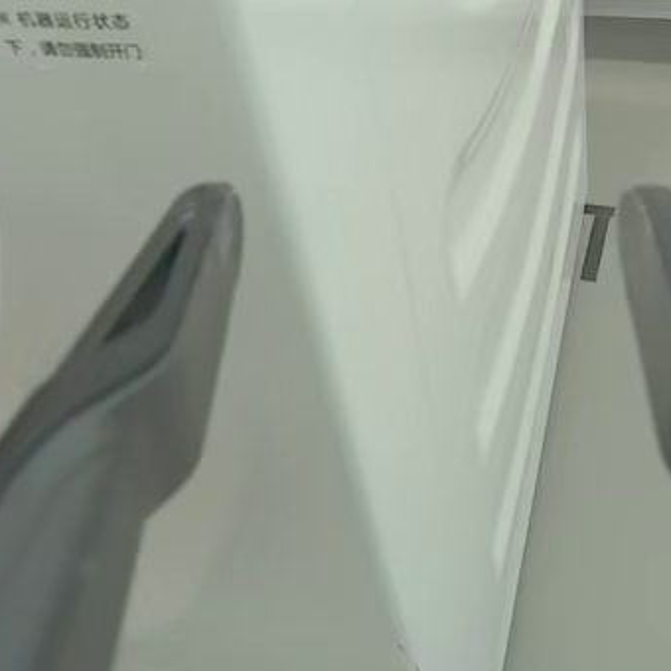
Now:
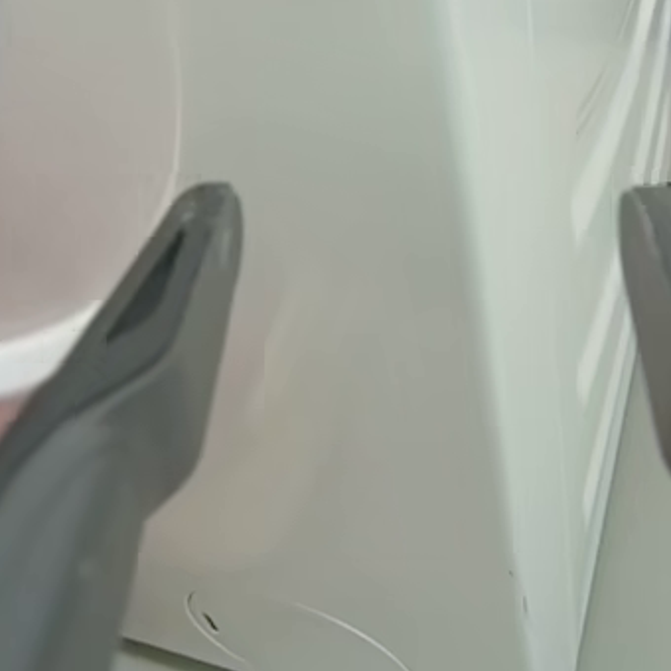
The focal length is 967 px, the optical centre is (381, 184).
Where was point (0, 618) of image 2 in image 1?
on the gripper
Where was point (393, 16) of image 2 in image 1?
[201, 93]
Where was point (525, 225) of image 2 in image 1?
[389, 289]
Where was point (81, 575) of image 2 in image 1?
on the gripper
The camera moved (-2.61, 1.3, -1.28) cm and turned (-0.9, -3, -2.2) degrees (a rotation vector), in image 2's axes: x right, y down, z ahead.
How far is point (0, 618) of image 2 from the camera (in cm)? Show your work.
In image 1: it moves with the camera, so can't triangulate
Estimated depth ≈ 6.3 cm
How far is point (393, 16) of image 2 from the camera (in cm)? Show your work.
In image 1: (201, 93)
Lens distortion: small
Corrected for the turn = (201, 93) rotated by (0.9, 3, 2.2) degrees = (257, 73)
Shift in x = 257 − 393 = -136 px
Pixels from centre = 257 − 381 = -124 px
Depth = (focal length × move right − pixels from centre × move ahead) ÷ shift = (967 × (-2.61) − (-124) × (-1.28)) ÷ (-136) = (-2523.87 − 158.72) ÷ (-136) = -2682.59 ÷ (-136) = 19.7 cm
